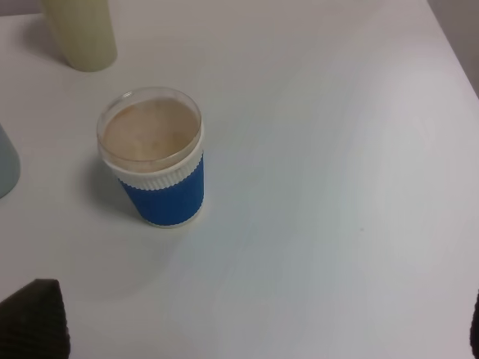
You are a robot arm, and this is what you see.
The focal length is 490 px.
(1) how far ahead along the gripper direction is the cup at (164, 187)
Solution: Approximately 22.3 centimeters
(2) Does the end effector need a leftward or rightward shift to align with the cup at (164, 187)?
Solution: Left
